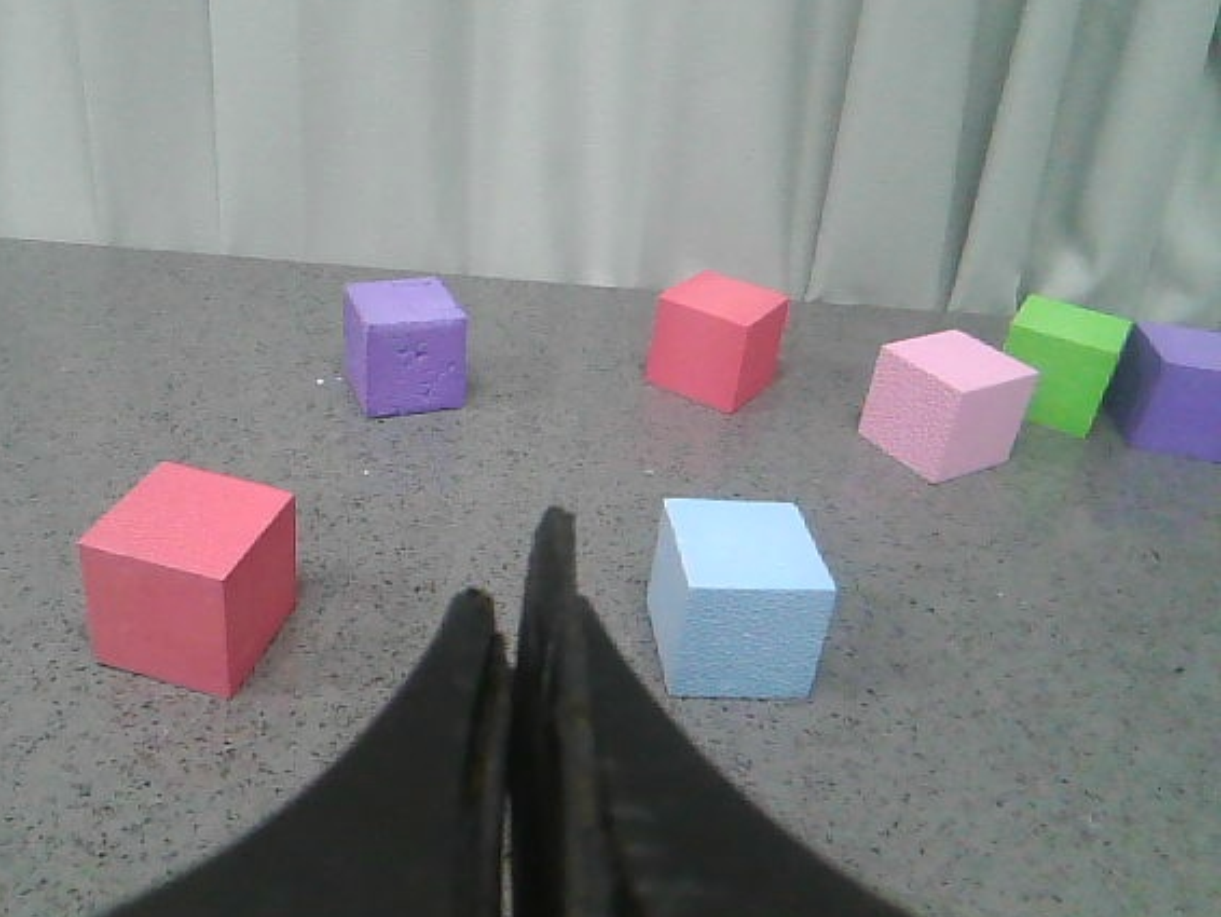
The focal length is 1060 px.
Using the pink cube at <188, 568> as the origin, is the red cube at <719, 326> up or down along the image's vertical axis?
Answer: up
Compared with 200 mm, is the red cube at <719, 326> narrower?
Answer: Yes.
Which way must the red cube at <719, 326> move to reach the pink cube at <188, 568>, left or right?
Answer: left
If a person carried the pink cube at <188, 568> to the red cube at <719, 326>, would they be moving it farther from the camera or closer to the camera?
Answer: farther
